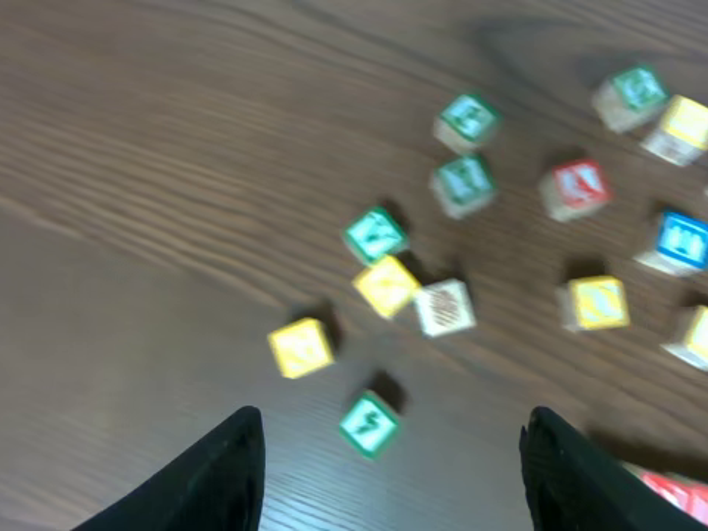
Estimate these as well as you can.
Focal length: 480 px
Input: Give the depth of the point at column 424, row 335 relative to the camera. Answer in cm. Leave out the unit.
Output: 33.0
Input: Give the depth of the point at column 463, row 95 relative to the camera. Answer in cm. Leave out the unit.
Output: 36.1
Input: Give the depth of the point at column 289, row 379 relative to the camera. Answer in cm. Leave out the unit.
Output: 33.3
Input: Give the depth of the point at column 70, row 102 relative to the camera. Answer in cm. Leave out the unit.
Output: 39.1
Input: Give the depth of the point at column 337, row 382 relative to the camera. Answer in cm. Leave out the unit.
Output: 33.0
